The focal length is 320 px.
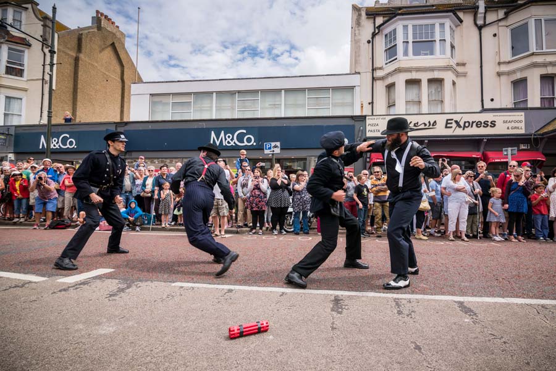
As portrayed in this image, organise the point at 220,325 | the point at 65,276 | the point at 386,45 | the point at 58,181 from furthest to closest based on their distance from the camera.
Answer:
the point at 386,45
the point at 58,181
the point at 65,276
the point at 220,325

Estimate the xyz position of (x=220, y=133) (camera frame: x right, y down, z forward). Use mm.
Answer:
(-3399, -3054, 19000)

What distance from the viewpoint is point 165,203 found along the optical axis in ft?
35.2

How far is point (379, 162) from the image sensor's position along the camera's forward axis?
16.7 m

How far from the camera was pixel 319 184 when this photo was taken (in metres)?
4.09

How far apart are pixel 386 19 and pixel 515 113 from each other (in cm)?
908

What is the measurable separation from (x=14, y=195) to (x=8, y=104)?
16056 millimetres

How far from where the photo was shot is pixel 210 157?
5156 millimetres

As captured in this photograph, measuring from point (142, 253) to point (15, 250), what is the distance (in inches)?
96.5

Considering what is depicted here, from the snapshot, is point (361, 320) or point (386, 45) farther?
point (386, 45)

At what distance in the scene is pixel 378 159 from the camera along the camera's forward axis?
1634cm

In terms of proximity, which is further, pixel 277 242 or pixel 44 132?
pixel 44 132

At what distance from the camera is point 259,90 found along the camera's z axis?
68.3 ft

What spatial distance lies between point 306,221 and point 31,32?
26.7 m

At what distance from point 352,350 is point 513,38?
909 inches

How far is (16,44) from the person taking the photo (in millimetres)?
22938

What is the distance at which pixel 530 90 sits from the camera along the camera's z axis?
17875 mm

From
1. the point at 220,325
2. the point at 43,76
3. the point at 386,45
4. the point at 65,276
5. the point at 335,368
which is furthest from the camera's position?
the point at 43,76

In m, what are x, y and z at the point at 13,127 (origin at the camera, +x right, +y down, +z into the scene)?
(-17.59, -3.87, 21.50)

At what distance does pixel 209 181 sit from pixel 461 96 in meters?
19.3

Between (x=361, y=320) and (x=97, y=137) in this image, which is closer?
(x=361, y=320)

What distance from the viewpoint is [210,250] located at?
15.1 ft

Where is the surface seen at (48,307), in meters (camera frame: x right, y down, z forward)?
(-2.26, 1.21, 3.19)
